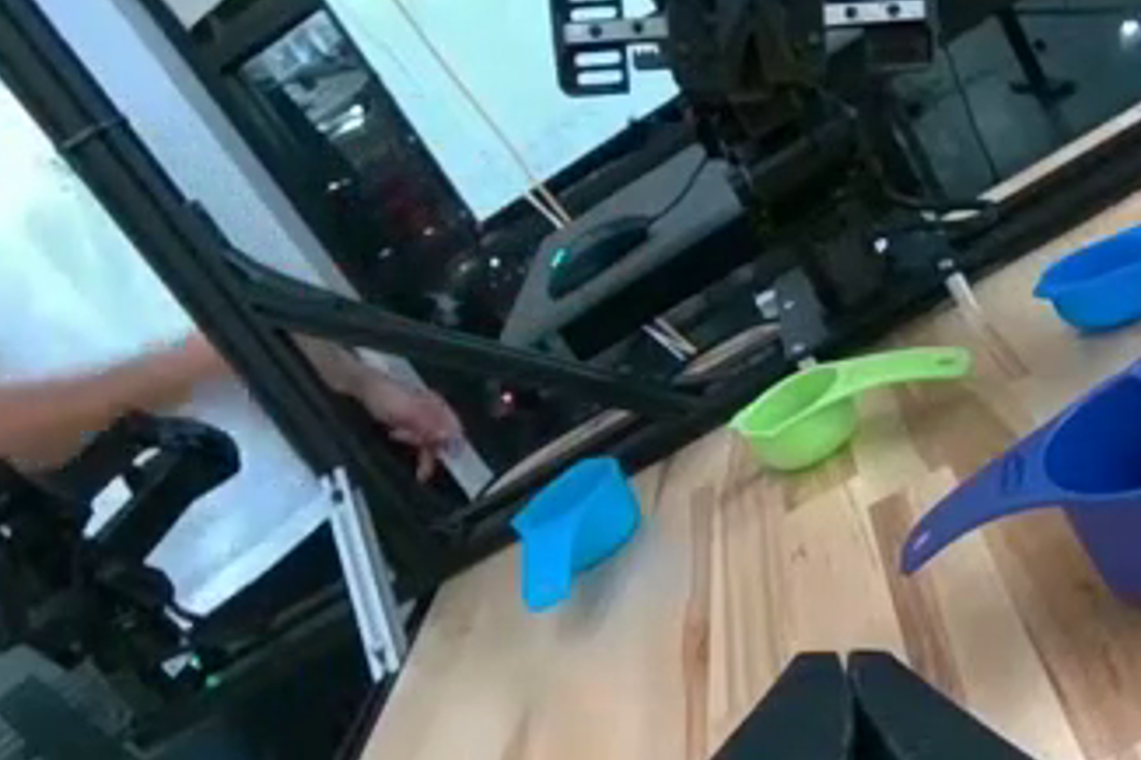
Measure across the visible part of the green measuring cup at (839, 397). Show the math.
Real size: about 10.4 cm
Edges: (755, 448), (923, 348)
Size in pixels = sqrt((923 - 755)^2 + (448 - 348)^2) = 196 px
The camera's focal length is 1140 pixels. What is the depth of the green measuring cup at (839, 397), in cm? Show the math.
Depth = focal length * real size / size in pixels = 1140 * 10.4 / 196 = 60.5 cm
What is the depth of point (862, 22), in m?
0.546
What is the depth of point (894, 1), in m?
0.543
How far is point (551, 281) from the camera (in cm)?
118.8
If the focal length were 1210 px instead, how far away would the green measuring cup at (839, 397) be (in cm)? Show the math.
Depth = focal length * real size / size in pixels = 1210 * 10.4 / 196 = 64.2 cm
